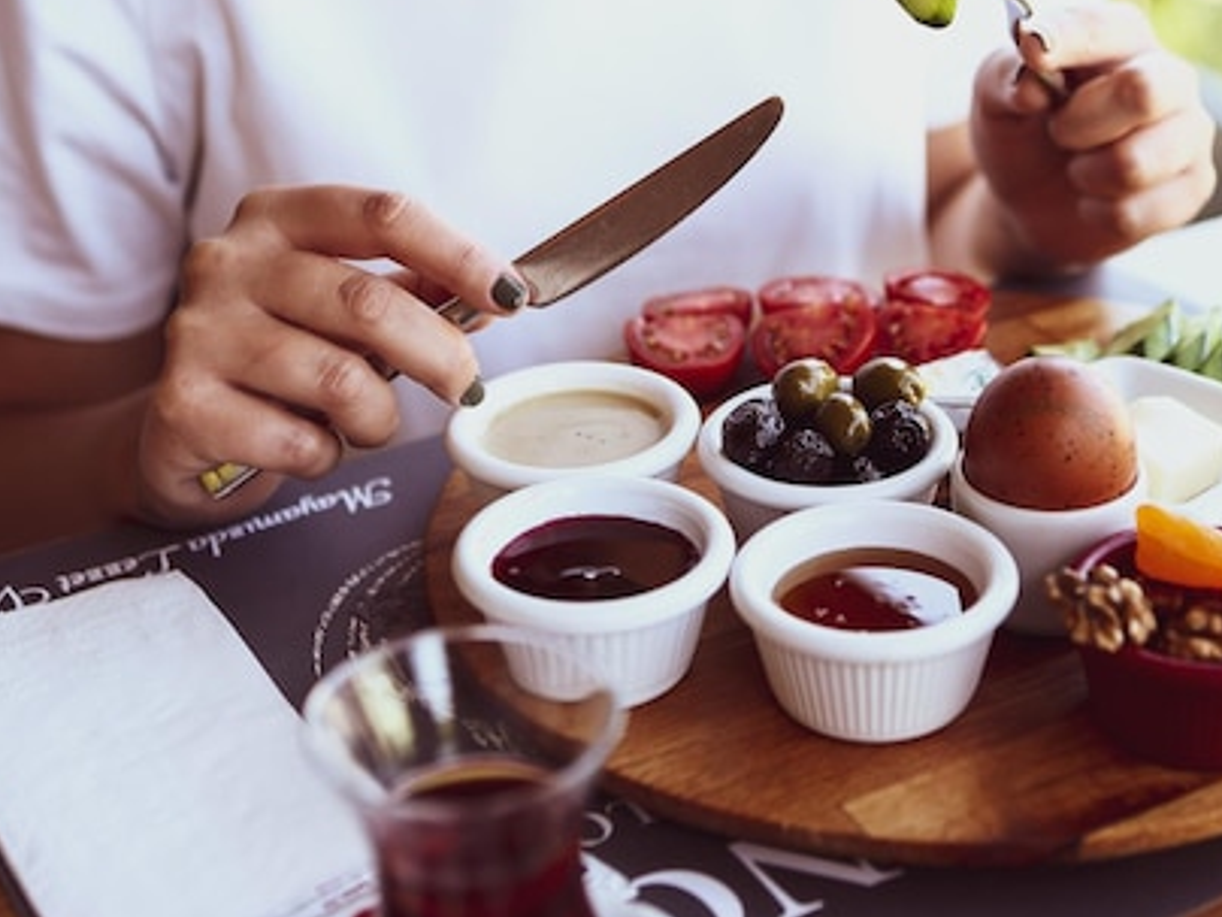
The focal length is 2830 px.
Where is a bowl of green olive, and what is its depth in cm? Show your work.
Location: (827, 440)
Edge pixels: (697, 458), (951, 422)
Apparent size = √((951 − 697)² + (458 − 422)²) = 257 px
Actual size ≈ 7.4 cm
Distance = focal length × actual size / apparent size = 2830 × 7.4 / 257 = 81.5 cm
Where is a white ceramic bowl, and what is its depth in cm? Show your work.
Location: (606, 624)
Edge pixels: (458, 534), (706, 609)
Apparent size = √((706 − 458)² + (609 − 534)²) = 259 px
Actual size ≈ 6.9 cm
Distance = focal length × actual size / apparent size = 2830 × 6.9 / 259 = 75.4 cm
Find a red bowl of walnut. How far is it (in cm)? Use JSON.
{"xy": [1202, 649], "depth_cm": 71.4}
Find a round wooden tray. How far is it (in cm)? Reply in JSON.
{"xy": [990, 746], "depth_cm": 74.0}
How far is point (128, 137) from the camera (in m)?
0.959
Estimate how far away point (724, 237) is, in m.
1.045
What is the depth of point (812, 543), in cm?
77.8
